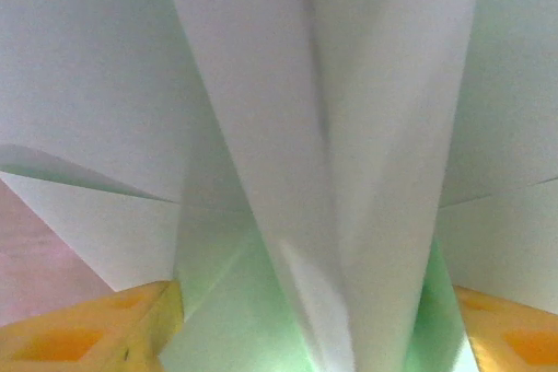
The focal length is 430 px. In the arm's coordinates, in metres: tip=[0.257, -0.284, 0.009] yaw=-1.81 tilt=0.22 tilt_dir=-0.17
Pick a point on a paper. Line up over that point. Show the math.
Paper: pixel (551, 246)
Spot straight below the gripper: (300, 277)
Gap right in the picture ≈ 0.049 m
Gap up in the picture ≈ 0.013 m
Picture right, in the arm's axes = (cos(yaw), sin(yaw)) = (cos(-1.81), sin(-1.81)) = (-0.237, -0.972)
Picture up, in the arm's axes = (-sin(yaw), cos(yaw)) = (0.972, -0.237)
Move = gap right × picture right + gap up × picture up = 0.049 × (-0.237, -0.972) + 0.013 × (0.972, -0.237) = (0.001, -0.051) m
New position = tip + move = (0.257, -0.284) + (0.001, -0.051) = (0.258, -0.335) m
Length of the move = √(0.001² + (-0.051)²) = 0.051 m
Already lined up (within 0.02 m)? 0.051 ≥ 0.02, so no
